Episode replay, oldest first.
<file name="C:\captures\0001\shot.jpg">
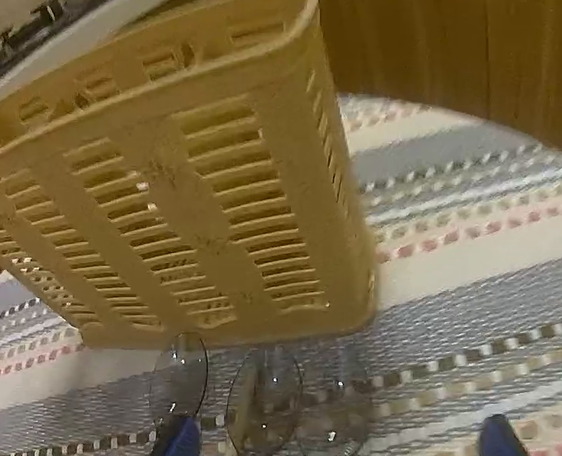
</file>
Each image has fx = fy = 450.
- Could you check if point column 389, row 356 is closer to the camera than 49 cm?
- Yep.
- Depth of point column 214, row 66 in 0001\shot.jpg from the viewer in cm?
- 11.3 cm.
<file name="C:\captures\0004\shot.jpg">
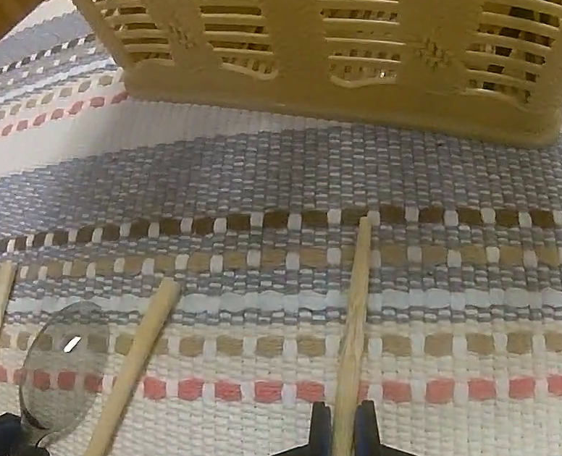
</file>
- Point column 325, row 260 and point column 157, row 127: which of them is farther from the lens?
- Point column 157, row 127.
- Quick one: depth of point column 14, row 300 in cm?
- 16.8 cm.
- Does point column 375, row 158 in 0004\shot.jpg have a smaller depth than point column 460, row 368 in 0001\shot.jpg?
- Yep.
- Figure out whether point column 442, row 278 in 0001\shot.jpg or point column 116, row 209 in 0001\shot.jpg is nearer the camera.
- Point column 116, row 209 in 0001\shot.jpg.
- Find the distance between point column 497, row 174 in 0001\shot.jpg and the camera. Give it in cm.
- 26.0 cm.
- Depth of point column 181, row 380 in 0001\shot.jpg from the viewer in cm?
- 22.7 cm.
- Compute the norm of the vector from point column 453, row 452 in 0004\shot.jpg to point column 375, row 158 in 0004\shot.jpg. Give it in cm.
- 10.3 cm.
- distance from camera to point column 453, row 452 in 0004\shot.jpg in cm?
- 11.3 cm.
